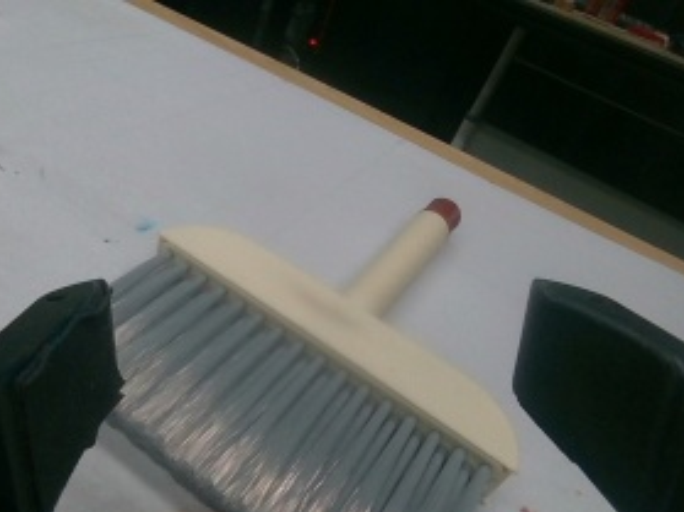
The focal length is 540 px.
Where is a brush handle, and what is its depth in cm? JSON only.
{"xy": [395, 265], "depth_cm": 27.2}
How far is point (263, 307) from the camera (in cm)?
20.7
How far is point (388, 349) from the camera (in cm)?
20.4
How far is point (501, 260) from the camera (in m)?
0.336
